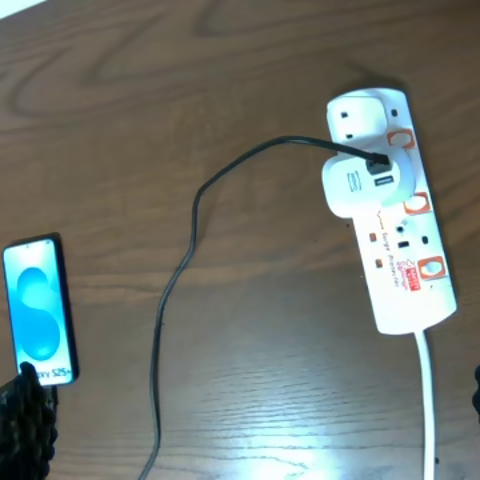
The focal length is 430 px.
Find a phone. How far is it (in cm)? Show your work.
Pixel: (34, 266)
Edge pixels: (29, 239), (49, 384)
Size in pixels = √((49 − 29)² + (384 − 239)²) = 146 px
Real size ≈ 16.0 cm
Depth = focal length × real size / size in pixels = 430 × 16.0 / 146 = 47.1 cm
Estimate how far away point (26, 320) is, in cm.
47.6
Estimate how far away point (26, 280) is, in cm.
47.7
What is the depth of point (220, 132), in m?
0.428
